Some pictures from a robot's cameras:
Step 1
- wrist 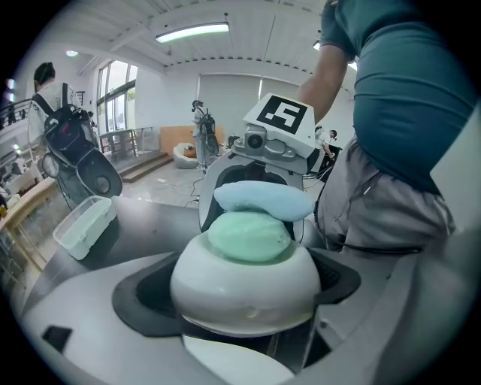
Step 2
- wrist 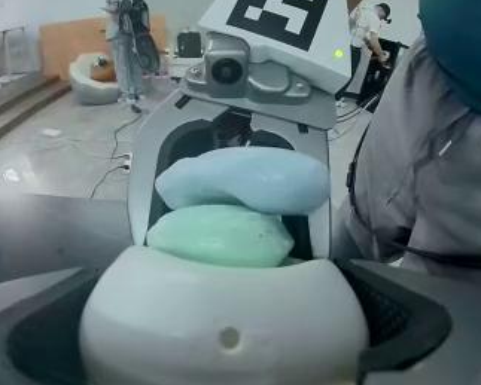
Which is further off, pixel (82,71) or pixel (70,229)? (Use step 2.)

Between pixel (82,71) and pixel (70,229), the more distant from the lens is pixel (82,71).

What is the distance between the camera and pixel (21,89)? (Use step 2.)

Along the camera's viewing axis, pixel (21,89) is 1.95 metres out.

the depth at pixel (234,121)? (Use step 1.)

Pixel (234,121) appears at a camera distance of 2.90 metres.

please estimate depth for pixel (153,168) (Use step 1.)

In camera coordinates, pixel (153,168) has a depth of 2.26 metres.

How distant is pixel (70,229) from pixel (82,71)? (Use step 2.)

The actual distance between pixel (82,71) and pixel (70,229) is close to 2.99 metres.

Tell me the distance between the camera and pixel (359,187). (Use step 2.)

Pixel (359,187) appears at a camera distance of 0.39 metres.

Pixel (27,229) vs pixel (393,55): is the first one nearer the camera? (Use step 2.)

Yes

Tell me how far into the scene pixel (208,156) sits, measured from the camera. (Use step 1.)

The camera's distance to pixel (208,156) comes out to 2.51 metres.

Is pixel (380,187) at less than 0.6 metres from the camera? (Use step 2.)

Yes

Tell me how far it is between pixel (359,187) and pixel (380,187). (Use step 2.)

distance from pixel (359,187) to pixel (380,187) is roughly 0.05 metres

